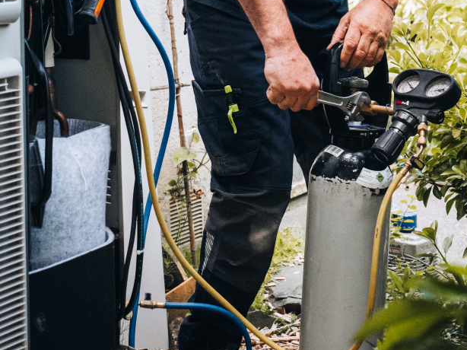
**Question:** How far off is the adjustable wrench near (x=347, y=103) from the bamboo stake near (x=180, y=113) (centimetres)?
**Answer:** 96 cm

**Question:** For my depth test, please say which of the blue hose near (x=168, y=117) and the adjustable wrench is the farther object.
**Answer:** The blue hose

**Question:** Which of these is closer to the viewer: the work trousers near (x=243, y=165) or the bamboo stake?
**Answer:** The work trousers

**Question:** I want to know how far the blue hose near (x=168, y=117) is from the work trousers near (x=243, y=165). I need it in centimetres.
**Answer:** 27 cm

